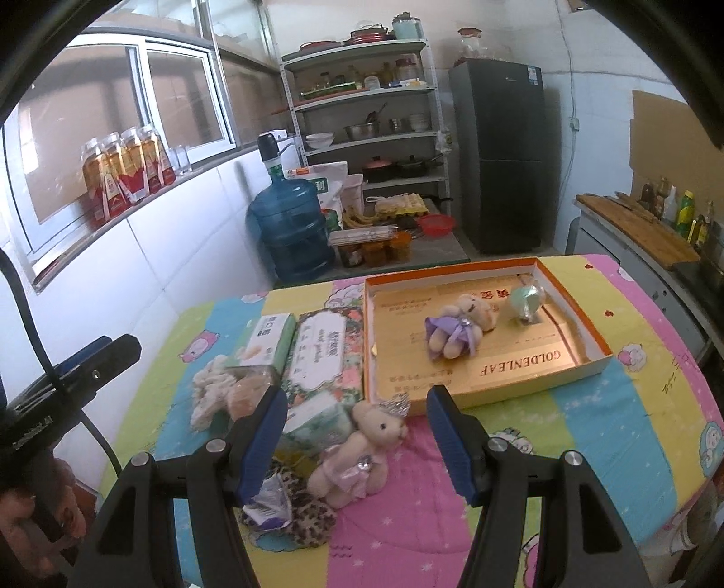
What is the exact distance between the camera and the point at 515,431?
0.232 m

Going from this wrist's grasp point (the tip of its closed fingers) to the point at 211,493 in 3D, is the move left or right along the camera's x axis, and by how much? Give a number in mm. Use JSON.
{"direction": "left", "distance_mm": 39}

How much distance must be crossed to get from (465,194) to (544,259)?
1.819 meters

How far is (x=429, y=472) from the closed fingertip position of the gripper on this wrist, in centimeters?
15.9

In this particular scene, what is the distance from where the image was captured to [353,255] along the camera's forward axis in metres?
1.089

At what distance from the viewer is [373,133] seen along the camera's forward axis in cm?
170.1

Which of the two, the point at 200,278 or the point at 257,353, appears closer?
the point at 257,353

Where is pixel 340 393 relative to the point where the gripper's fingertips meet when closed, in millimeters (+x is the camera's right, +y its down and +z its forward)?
(-18, 35, 122)

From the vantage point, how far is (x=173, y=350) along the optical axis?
45.1cm

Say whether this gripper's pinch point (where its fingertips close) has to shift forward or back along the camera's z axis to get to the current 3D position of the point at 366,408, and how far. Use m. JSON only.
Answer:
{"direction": "forward", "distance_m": 0.108}

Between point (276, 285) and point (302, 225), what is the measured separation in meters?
0.290

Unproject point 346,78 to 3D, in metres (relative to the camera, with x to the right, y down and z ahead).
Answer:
(-0.091, -1.803, 1.523)

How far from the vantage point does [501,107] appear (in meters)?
1.233

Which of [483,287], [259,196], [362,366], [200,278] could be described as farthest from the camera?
[259,196]

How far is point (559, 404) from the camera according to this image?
0.776 ft

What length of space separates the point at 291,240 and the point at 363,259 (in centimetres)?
29.7

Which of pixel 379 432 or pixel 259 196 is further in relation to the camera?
pixel 259 196

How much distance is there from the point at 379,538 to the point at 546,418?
206 millimetres

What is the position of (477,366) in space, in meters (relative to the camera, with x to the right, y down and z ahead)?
(0.139, 0.058, 0.301)

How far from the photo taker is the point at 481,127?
4.448ft

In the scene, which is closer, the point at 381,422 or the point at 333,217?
the point at 381,422

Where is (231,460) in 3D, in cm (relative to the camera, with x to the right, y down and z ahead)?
(-3.8, 4.4, 7.0)

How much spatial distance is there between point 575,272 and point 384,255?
2.481 ft

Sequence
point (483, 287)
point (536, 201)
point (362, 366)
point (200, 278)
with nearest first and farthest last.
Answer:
point (362, 366)
point (483, 287)
point (200, 278)
point (536, 201)

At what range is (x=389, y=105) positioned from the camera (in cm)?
169.6

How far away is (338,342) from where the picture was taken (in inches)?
11.81

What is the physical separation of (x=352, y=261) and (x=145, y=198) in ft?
2.621
